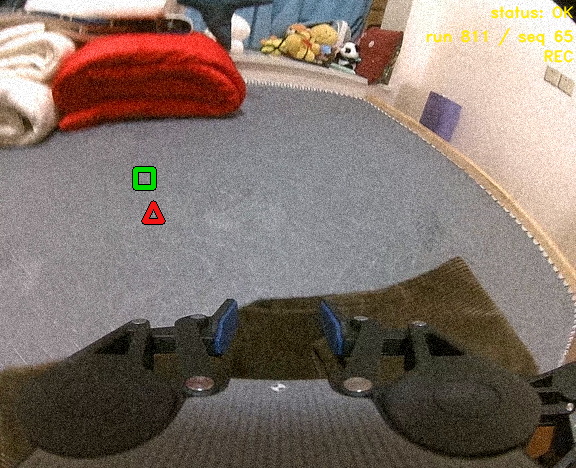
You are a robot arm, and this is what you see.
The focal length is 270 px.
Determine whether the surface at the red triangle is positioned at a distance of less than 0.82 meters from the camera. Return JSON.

{"value": true}

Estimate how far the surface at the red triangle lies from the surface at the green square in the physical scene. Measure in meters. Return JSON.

{"value_m": 0.110}

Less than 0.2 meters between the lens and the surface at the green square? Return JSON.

{"value": false}

